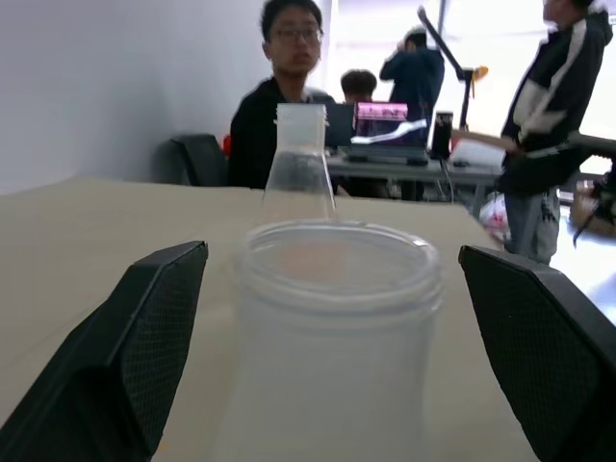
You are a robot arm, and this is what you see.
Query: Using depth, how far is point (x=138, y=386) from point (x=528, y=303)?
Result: Just about 7.2 cm.
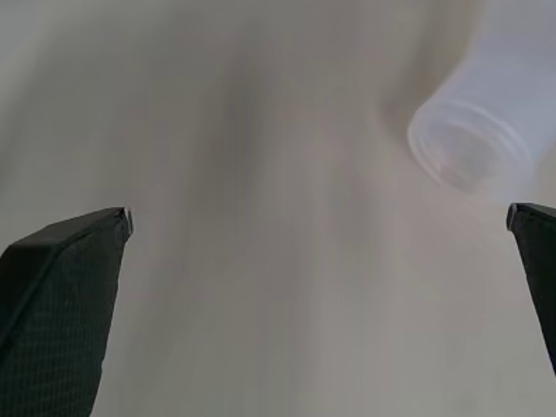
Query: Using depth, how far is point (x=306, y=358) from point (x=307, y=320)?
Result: Just about 1.3 cm.
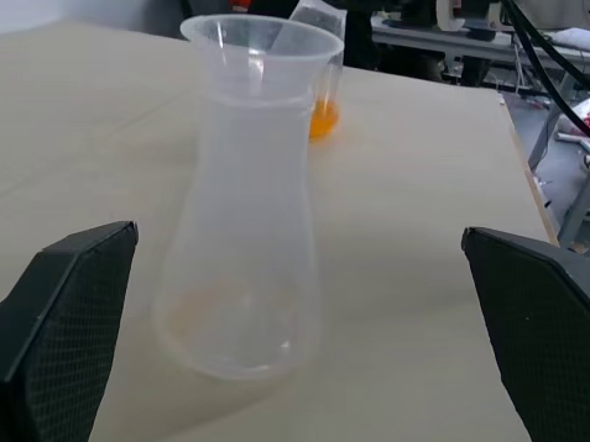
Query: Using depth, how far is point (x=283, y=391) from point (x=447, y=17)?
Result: Just about 28.1 cm.
